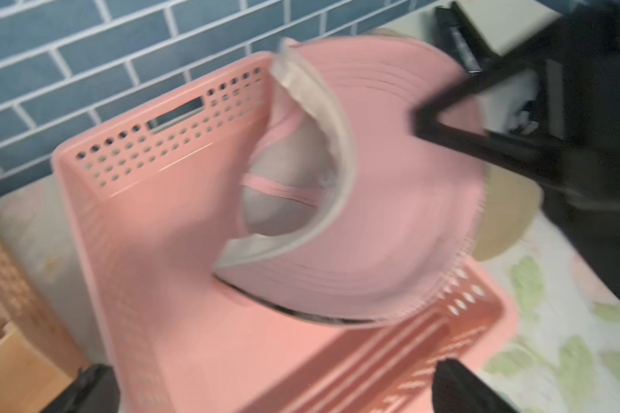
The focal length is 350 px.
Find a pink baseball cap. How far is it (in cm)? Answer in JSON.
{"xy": [362, 202], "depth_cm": 20.0}
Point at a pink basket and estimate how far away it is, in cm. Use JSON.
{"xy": [241, 381], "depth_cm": 29.2}
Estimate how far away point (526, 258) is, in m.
0.34
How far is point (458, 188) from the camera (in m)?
0.18
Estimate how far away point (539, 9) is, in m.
0.54
